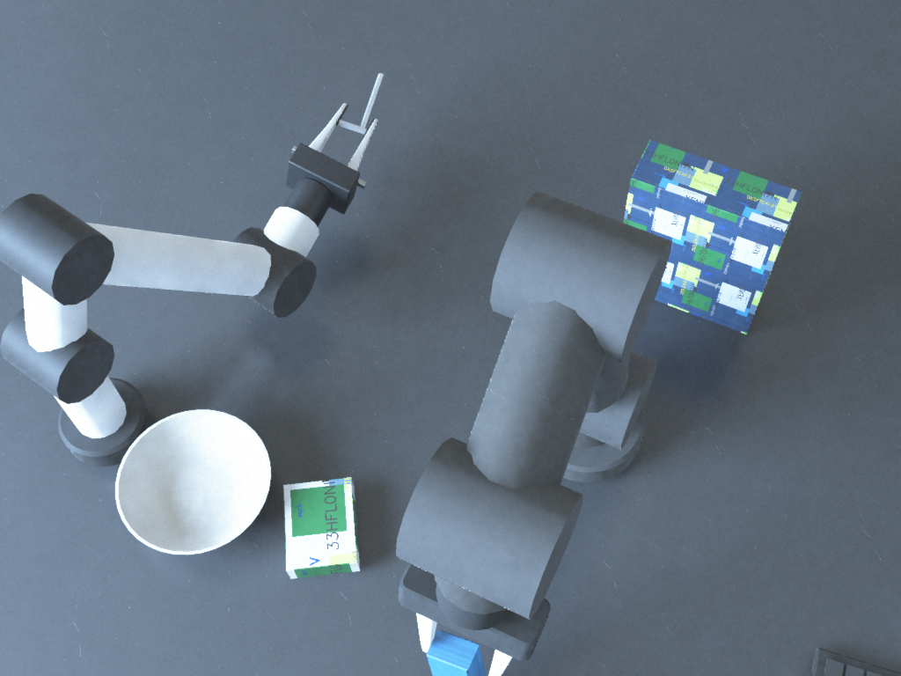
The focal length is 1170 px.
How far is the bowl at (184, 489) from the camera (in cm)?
117.7
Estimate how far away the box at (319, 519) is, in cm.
122.0
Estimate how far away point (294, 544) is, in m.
1.18
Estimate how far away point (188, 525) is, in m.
1.22
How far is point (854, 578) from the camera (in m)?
1.17
